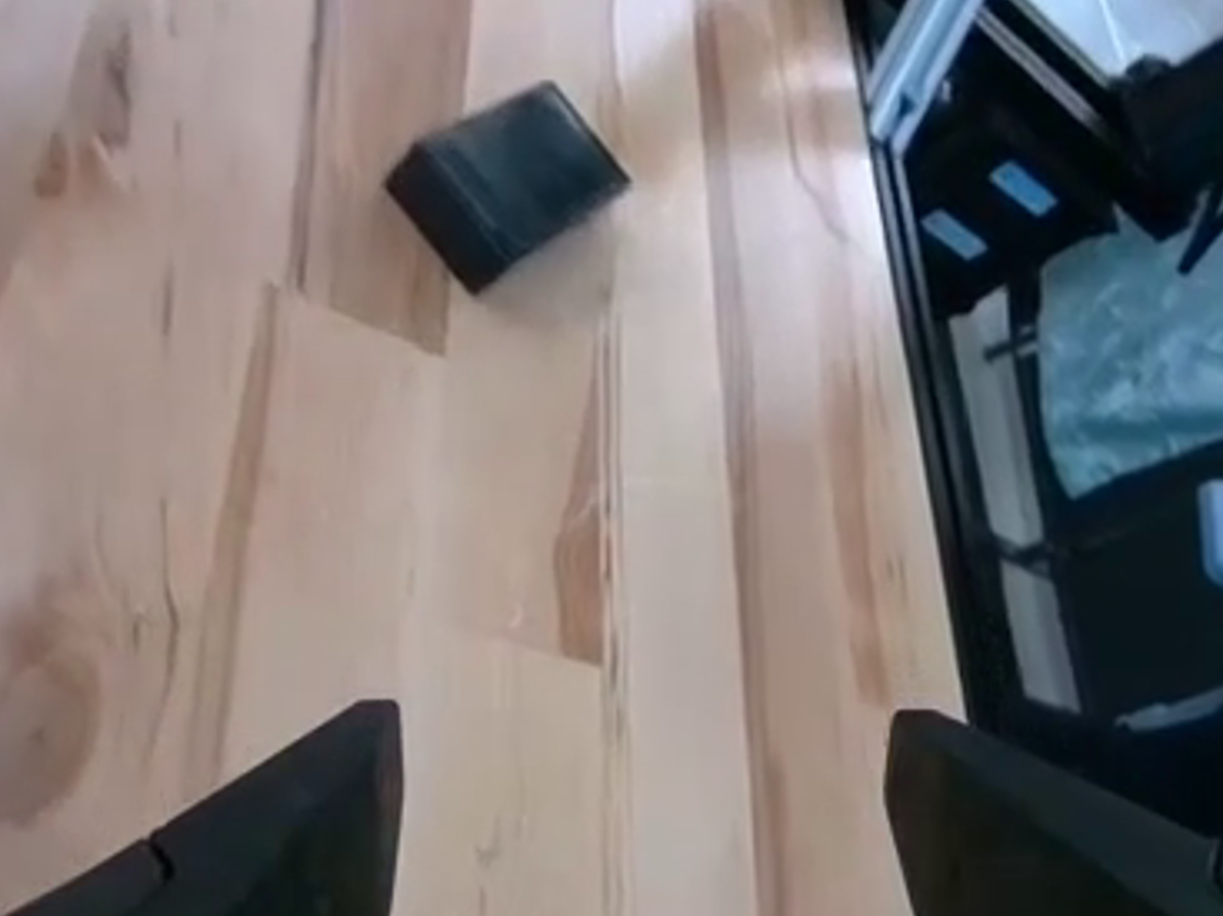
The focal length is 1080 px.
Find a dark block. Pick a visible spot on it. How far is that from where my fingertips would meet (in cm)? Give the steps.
Where the fingertips would meet: at (647, 769), depth ~ 11.0 cm
Dark block: at (508, 178), depth ~ 25.4 cm
Forward = object depth - fingertip depth = 25.4 - 11.0 = 14.4 cm
Right of the fingertips ~ -1.9 cm
Down from the fingertips ~ -11.4 cm
Straight-line distance = sqrt(forward**2 + right**2 + down**2) = sqrt(14.4**2 + (-1.9)**2 + (-11.4)**2) = 18.5 cm
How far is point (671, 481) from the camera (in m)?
0.275
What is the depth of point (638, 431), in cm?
27.5
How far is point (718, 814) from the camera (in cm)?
24.3
